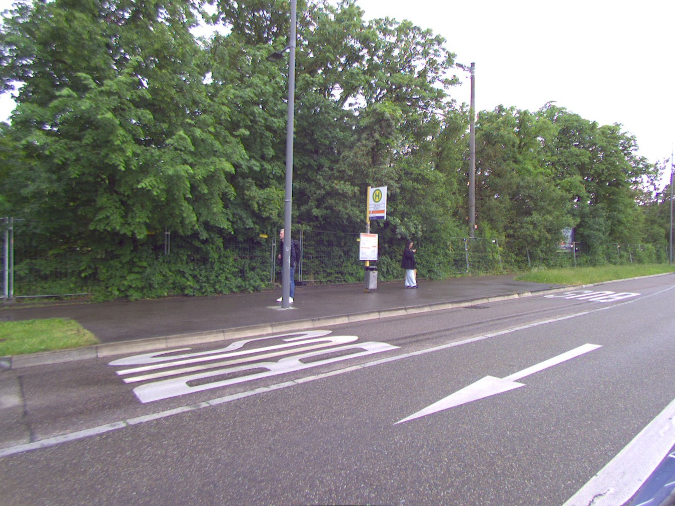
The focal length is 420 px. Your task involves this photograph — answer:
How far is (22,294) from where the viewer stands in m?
10.3

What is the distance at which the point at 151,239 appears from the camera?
39.0 ft

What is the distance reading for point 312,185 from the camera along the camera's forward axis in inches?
609

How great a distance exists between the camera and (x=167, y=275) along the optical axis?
11.9 m

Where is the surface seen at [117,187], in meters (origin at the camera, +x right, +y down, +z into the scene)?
(-5.26, -1.50, 10.12)

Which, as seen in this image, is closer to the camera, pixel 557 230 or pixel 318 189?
pixel 318 189

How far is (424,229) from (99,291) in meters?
13.2

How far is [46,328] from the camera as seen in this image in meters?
7.20

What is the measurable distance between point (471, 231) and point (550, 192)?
24.1 ft

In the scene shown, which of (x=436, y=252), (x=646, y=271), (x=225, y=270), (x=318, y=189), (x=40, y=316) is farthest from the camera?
(x=646, y=271)

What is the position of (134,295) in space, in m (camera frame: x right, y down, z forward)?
(-5.25, 1.05, 10.96)

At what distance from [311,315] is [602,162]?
110 ft

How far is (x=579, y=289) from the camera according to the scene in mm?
16987

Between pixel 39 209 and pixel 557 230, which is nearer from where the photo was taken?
pixel 39 209

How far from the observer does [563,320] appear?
30.6ft

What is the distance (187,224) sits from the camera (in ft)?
34.9

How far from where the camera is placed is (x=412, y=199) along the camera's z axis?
18615mm

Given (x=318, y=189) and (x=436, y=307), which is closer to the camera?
(x=436, y=307)

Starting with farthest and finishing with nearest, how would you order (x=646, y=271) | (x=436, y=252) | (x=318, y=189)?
(x=646, y=271) → (x=436, y=252) → (x=318, y=189)

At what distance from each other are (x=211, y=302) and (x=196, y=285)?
1726 millimetres

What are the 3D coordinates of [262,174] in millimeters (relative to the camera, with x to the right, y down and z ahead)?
(-2551, -2579, 14335)

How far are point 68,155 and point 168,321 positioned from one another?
417cm

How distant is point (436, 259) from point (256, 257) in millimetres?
9167
